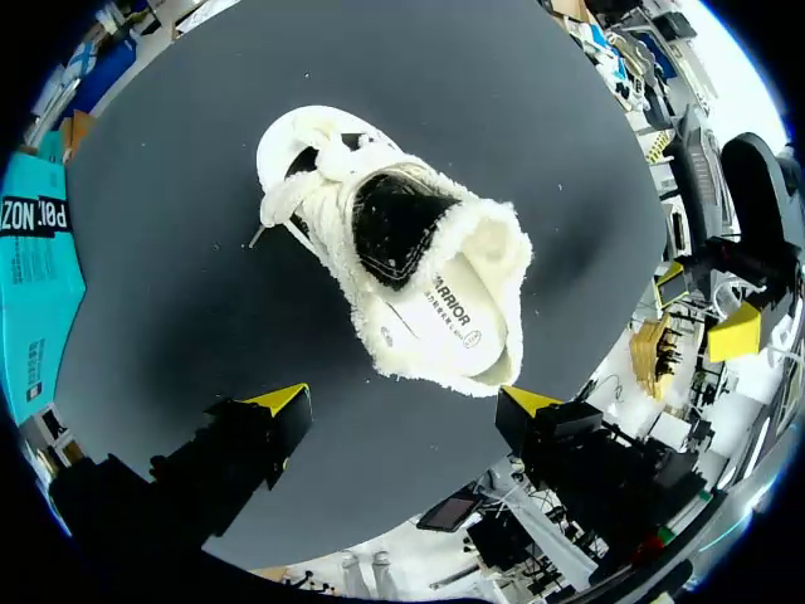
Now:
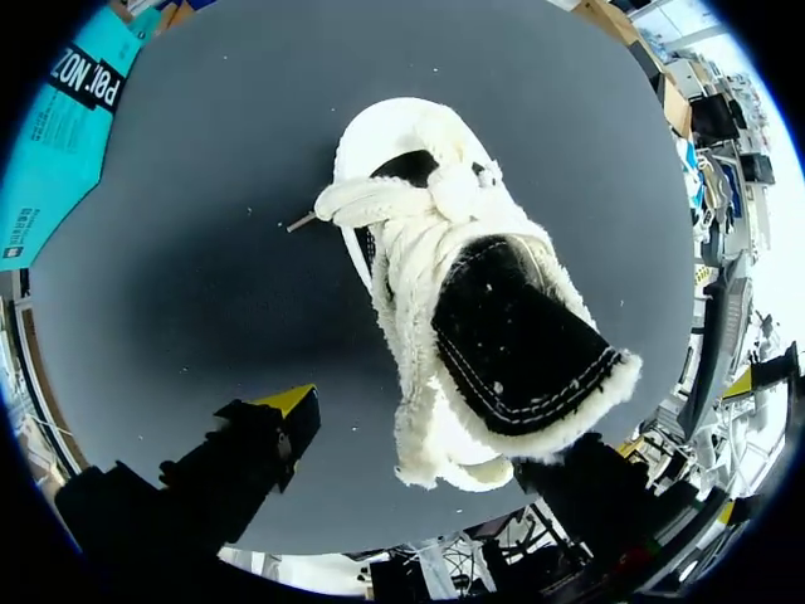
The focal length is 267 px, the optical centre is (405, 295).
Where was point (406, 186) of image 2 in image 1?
[304, 174]
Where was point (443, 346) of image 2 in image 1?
[365, 262]
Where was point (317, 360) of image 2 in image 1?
[312, 336]
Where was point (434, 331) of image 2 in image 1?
[357, 255]
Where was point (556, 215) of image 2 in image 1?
[461, 139]
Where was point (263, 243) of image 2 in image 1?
[235, 265]
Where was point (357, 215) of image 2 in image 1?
[285, 209]
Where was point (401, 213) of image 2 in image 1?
[307, 192]
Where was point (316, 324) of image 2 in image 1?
[299, 307]
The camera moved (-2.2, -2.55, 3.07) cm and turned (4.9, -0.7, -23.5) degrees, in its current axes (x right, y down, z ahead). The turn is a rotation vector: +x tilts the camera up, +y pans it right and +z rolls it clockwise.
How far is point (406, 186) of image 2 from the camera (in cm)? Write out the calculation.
In image 1: (304, 174)
Lens distortion: too large to triangulate
Depth ≈ 9.3 cm
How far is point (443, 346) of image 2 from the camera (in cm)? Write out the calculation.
In image 1: (365, 262)
Lens distortion: small
Without the rotation = (365, 262) rotated by (-4.9, 0.7, 23.5) degrees = (380, 272)
Shift in y = 272 - 346 = -74 px
Pixels from centre = 272 - 295 = -23 px
Depth = (focal length × move down - pixels from centre × move ahead) / shift = (267 × (-2.55) - (-23) × 3.07) / (-74) = (-680.85 - (-70.61)) / (-74) = -610.24 / (-74) = 8.2 cm
